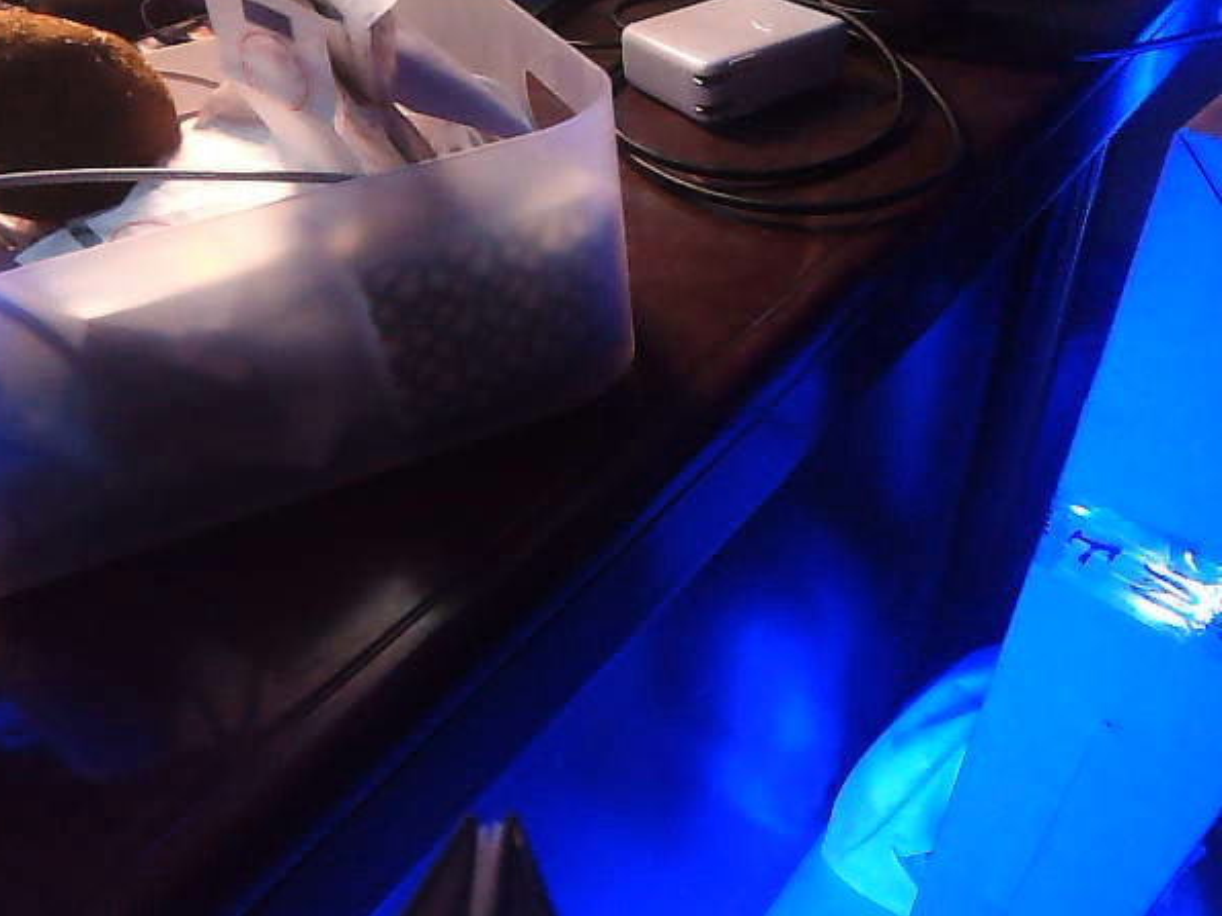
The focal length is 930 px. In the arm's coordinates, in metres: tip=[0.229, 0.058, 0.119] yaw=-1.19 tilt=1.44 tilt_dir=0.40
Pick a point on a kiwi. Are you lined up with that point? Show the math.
Kiwi: pixel (33, 99)
Spot straight below the gripper: below the image
Error right in the image ≈ -0.143 m
Error up in the image ≈ 0.209 m
Image right, in the arm's axes = (cos(yaw), sin(yaw)) = (cos(-1.19), sin(-1.19)) = (0.372, -0.928)
Image up, in the arm's axes = (-sin(yaw), cos(yaw)) = (0.928, 0.372)
Move = error right * image right + error up * image up = -0.143 * (0.372, -0.928) + 0.209 * (0.928, 0.372) = (0.141, 0.210) m
New position = tip + move = (0.229, 0.058) + (0.141, 0.210) = (0.370, 0.268) m
Length of the move = sqrt(0.141^2 + 0.210^2) = 0.253 m
Lined up (within 0.02 m)? 0.253 >= 0.02, so no
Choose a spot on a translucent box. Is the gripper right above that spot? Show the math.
Translucent box: pixel (419, 288)
Spot straight below the gripper: below the image
Error right in the image ≈ -0.037 m
Error up in the image ≈ 0.162 m
Image right, in the arm's axes = (cos(yaw), sin(yaw)) = (cos(-1.19), sin(-1.19)) = (0.372, -0.928)
Image up, in the arm's axes = (-sin(yaw), cos(yaw)) = (0.928, 0.372)
Move = error right * image right + error up * image up = -0.037 * (0.372, -0.928) + 0.162 * (0.928, 0.372) = (0.137, 0.095) m
New position = tip + move = (0.229, 0.058) + (0.137, 0.095) = (0.366, 0.153) m
Length of the move = sqrt(0.137^2 + 0.095^2) = 0.167 m
Lined up (within 0.02 m)? 0.167 >= 0.02, so no
